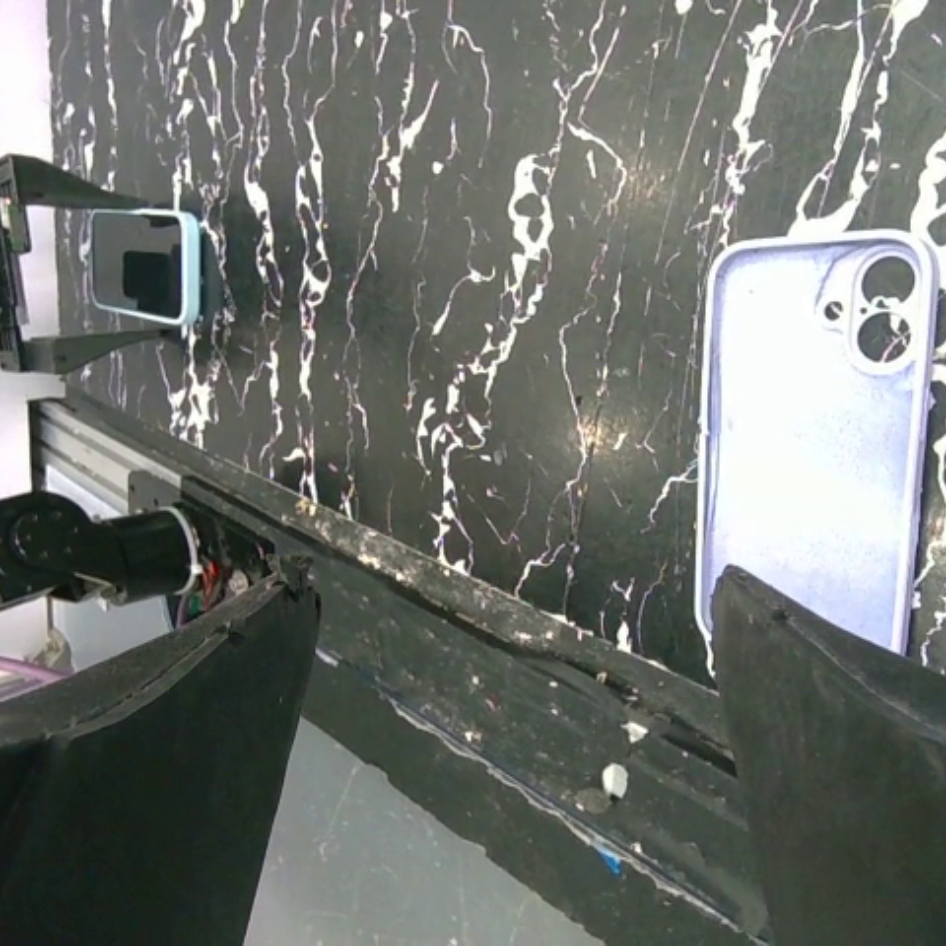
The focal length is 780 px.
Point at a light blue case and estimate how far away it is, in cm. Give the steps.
Pixel: (814, 428)
Opposite edges: (703, 431), (923, 442)
Apparent size = √((923 - 703)² + (442 - 431)²) = 220 px
Physical size ≈ 7.7 cm
Distance = focal length × physical size / apparent size = 780 × 7.7 / 220 = 27.3 cm
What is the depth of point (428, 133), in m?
0.373
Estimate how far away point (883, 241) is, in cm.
24.9
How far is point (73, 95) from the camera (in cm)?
61.3
